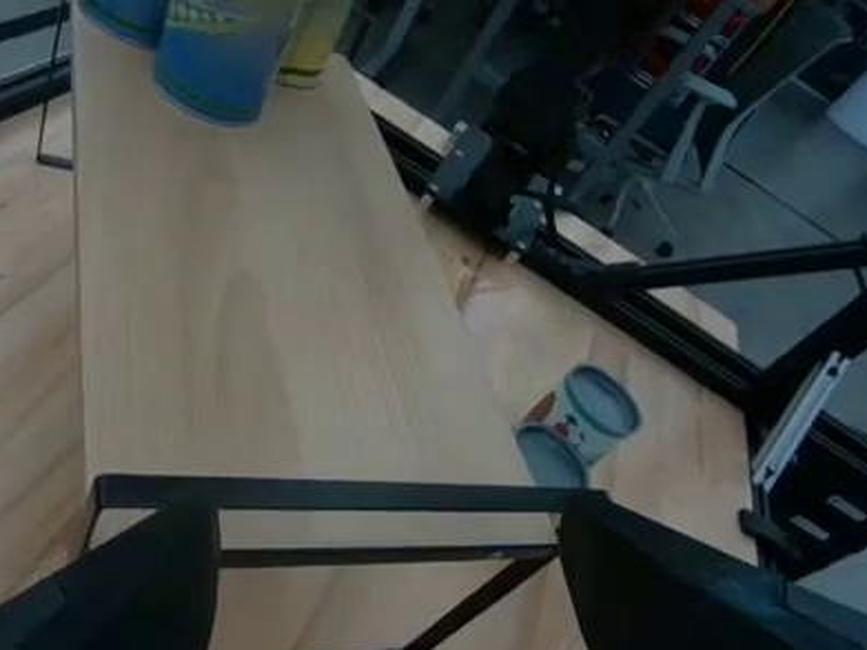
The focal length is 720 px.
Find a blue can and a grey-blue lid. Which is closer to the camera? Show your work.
Blue can: at (227, 34), depth ≈ 35.7 cm
Grey-blue lid: at (557, 466), depth ≈ 49.8 cm
Comparison: 35.7 < 49.8
Closer to the camera: blue can
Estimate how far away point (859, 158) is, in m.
4.82
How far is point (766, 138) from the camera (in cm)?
428.5
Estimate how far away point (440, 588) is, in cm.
45.6
